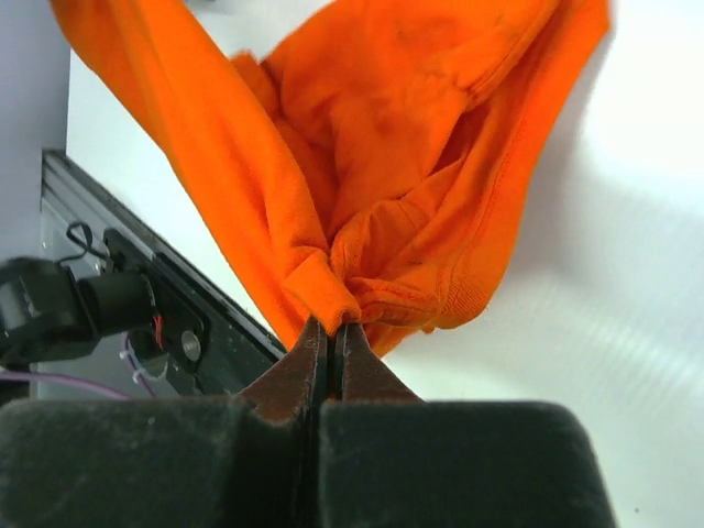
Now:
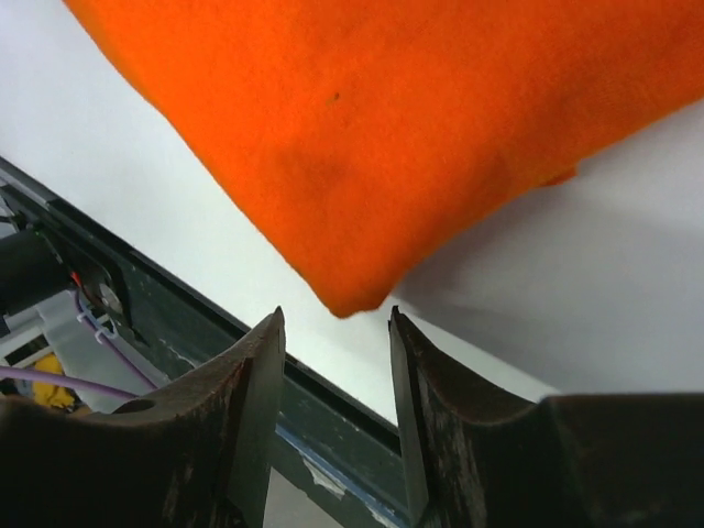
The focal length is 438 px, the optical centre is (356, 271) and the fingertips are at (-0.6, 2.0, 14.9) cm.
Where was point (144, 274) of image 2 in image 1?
[239, 333]
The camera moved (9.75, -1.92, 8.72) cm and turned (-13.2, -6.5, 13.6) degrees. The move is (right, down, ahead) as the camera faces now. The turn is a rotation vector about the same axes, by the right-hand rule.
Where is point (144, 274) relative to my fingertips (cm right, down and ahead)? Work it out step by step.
Match in image 1: (239, 333)
Lens distortion: small
Corrected for the turn = (239, 333) rotated by (13.2, 6.5, -13.6) degrees = (297, 251)
Parallax in x = 297 − 144 = 153 px
Pixels from centre = 297 − 356 = -59 px
Depth = (focal length × move right − pixels from centre × move ahead) ÷ parallax = (438 × 9.75 − (-59) × 8.72) ÷ 153 = (4270.5 − (-514.48)) ÷ 153 = 4784.98 ÷ 153 = 31.3 cm
Right of the camera = (x − centre x) × depth ÷ focal length = (144 − 356) × 31.3 ÷ 438 = -15.1 cm
Down from the camera = (y − centre y) × depth ÷ focal length = (274 − 271) × 31.3 ÷ 438 = 0.2 cm
Offset = (right, down, depth) − fingertips = (-15.1, 0.2, 31.3) − (-0.6, 2.0, 14.9) = (-14.5, -1.8, 16.4) cm
Would closing now pinch that exact spot? no
